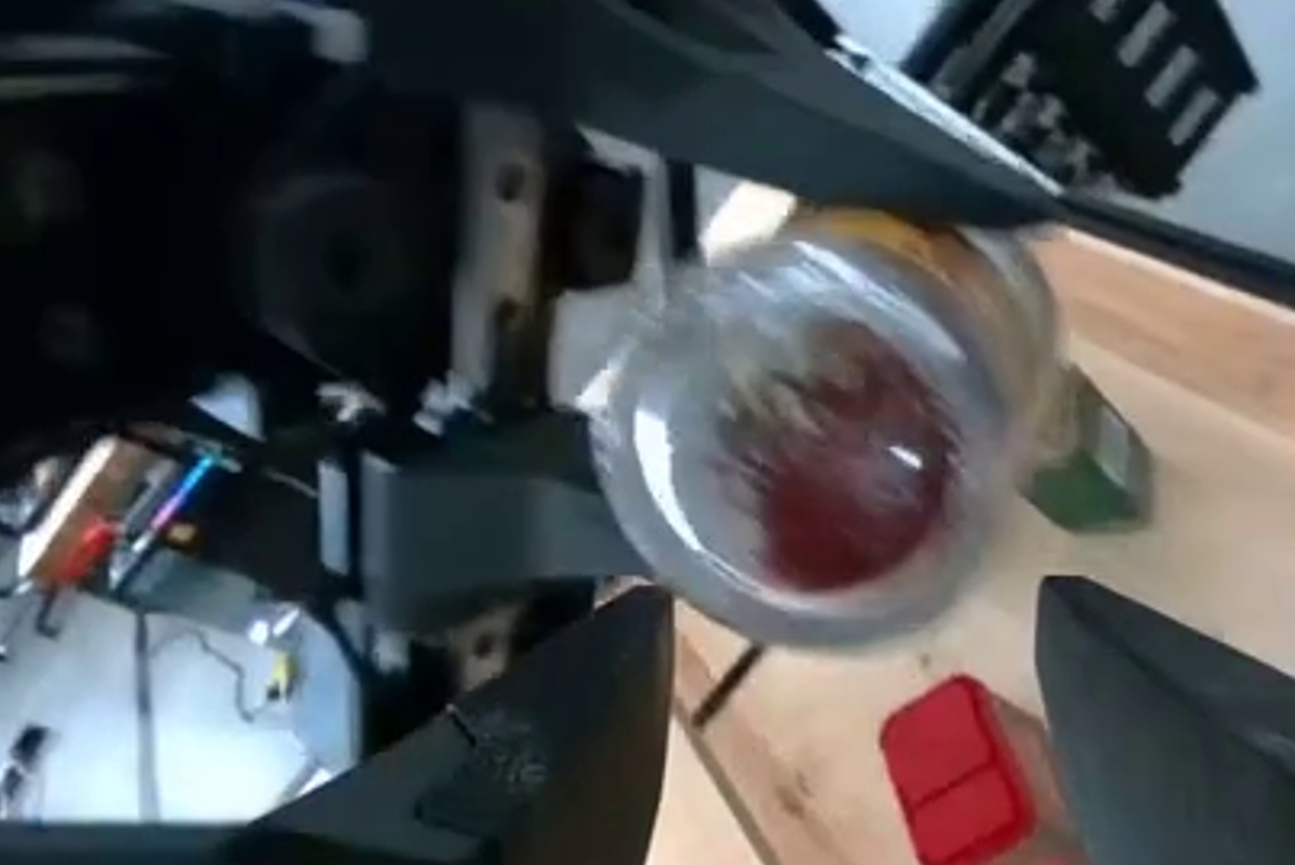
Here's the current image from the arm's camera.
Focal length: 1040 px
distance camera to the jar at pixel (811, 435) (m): 0.10
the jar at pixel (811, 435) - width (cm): 4
